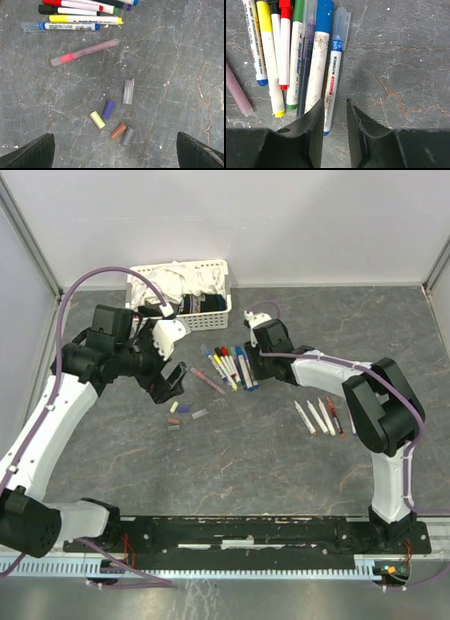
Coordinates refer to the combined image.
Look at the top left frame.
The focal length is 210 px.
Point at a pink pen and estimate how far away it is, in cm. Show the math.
Location: (85, 52)
Endpoints: (51, 63), (118, 41)
Size in the image = sqrt((118 - 51)^2 + (63 - 41)^2) = 71 px
Physical size: about 11.8 cm
Depth = focal length * physical size / size in the image = 210 * 11.8 / 71 = 34.9 cm
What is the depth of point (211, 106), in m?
0.351
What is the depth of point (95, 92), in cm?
36.2
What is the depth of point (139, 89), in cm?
35.7
